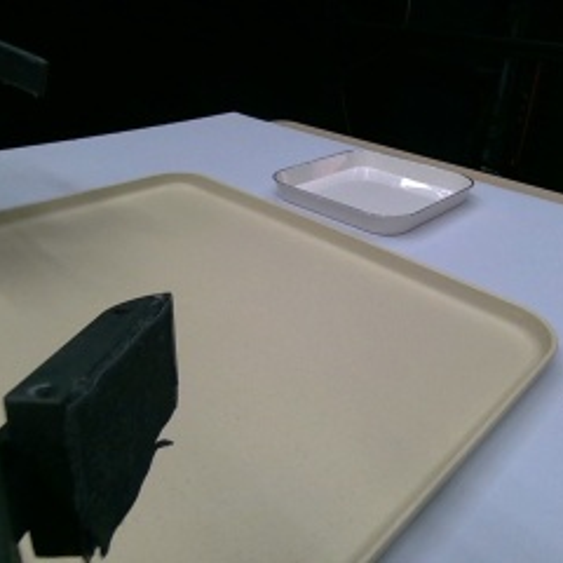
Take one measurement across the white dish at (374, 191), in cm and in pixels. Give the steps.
Actual size ≈ 16.4 cm
Edges: (281, 169), (447, 210)
Apparent size = √((447 - 281)² + (210 - 169)²) = 171 px
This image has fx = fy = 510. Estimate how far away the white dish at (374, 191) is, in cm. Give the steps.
Distance from the camera = focal length × actual size / apparent size = 510 × 16.4 / 171 = 48.9 cm
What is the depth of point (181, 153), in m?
0.59
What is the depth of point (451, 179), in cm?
50.1
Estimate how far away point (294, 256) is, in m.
0.37
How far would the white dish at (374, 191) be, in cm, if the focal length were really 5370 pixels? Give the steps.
Distance from the camera = focal length × actual size / apparent size = 5370 × 16.4 / 171 = 515.0 cm
